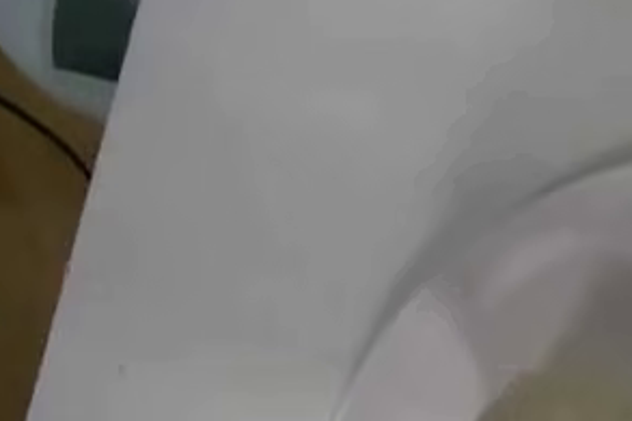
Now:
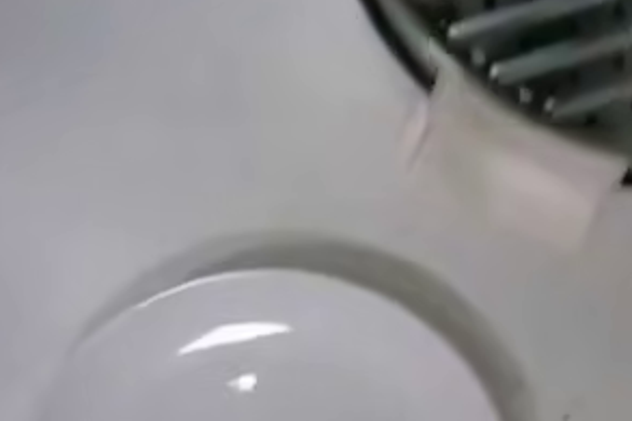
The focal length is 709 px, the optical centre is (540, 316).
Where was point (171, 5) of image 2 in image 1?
out of view
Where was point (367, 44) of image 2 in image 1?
out of view
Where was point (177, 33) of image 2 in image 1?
out of view
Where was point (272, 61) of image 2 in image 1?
out of view
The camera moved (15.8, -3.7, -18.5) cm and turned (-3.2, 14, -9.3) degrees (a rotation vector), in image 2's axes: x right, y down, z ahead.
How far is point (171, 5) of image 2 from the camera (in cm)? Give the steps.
In image 1: out of view, so can't triangulate
Depth ≈ 44.5 cm
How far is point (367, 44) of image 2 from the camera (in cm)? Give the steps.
In image 1: out of view, so can't triangulate
Depth ≈ 46.5 cm
